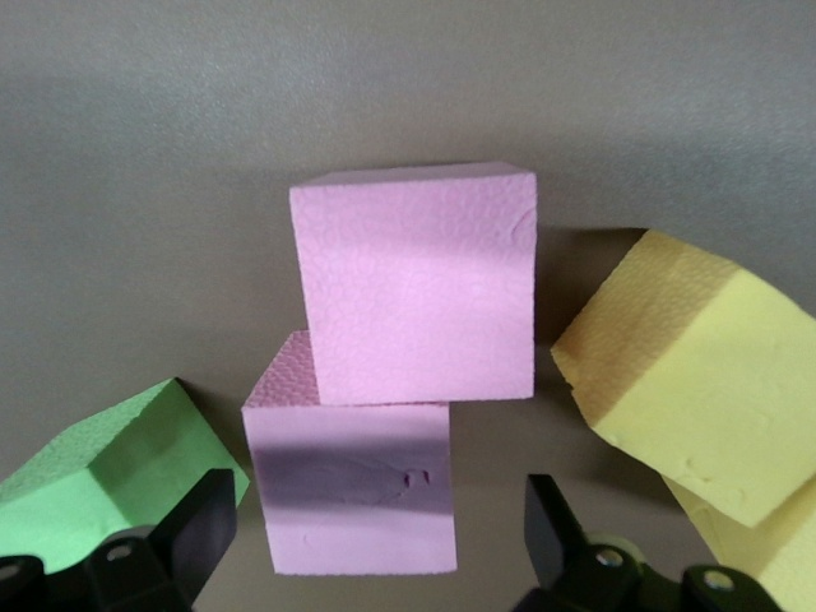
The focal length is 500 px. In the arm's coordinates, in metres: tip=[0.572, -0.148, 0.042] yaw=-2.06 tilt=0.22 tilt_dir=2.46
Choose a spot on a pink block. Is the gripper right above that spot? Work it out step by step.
Pink block: pixel (351, 490)
Spot straight below the gripper: (381, 498)
Error right in the image ≈ -0.007 m
Error up in the image ≈ 0.011 m
Image right, in the arm's axes = (cos(yaw), sin(yaw)) = (cos(-2.06), sin(-2.06)) = (-0.470, -0.883)
Image up, in the arm's axes = (-sin(yaw), cos(yaw)) = (0.883, -0.470)
Move = error right × image right + error up × image up = -0.007 × (-0.470, -0.883) + 0.011 × (0.883, -0.470) = (0.013, 0.001) m
Goal = tip + move = (0.572, -0.148) + (0.013, 0.001) = (0.585, -0.147) m
Length of the move = √(0.013² + 0.001²) = 0.013 m
Lined up (within 0.02 m)? 0.013 < 0.02, so yes
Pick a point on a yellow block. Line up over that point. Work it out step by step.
Yellow block: pixel (695, 364)
Spot straight below the gripper: (381, 498)
Error right in the image ≈ 0.089 m
Error up in the image ≈ 0.053 m
Image right, in the arm's axes = (cos(yaw), sin(yaw)) = (cos(-2.06), sin(-2.06)) = (-0.470, -0.883)
Image up, in the arm's axes = (-sin(yaw), cos(yaw)) = (0.883, -0.470)
Move = error right × image right + error up × image up = 0.089 × (-0.470, -0.883) + 0.053 × (0.883, -0.470) = (0.005, -0.103) m
Goal = tip + move = (0.572, -0.148) + (0.005, -0.103) = (0.577, -0.251) m
Length of the move = √(0.005² + (-0.103)²) = 0.103 m
Lined up before moving (within 0.02 m)? 0.103 ≥ 0.02, so no
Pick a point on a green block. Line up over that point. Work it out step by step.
Green block: pixel (103, 466)
Spot straight below the gripper: (381, 498)
Error right in the image ≈ -0.091 m
Error up in the image ≈ 0.013 m
Image right, in the arm's axes = (cos(yaw), sin(yaw)) = (cos(-2.06), sin(-2.06)) = (-0.470, -0.883)
Image up, in the arm's axes = (-sin(yaw), cos(yaw)) = (0.883, -0.470)
Move = error right × image right + error up × image up = -0.091 × (-0.470, -0.883) + 0.013 × (0.883, -0.470) = (0.054, 0.074) m
Goal = tip + move = (0.572, -0.148) + (0.054, 0.074) = (0.626, -0.074) m
Length of the move = √(0.054² + 0.074²) = 0.092 m
Lined up before moving (within 0.02 m)? 0.092 ≥ 0.02, so no
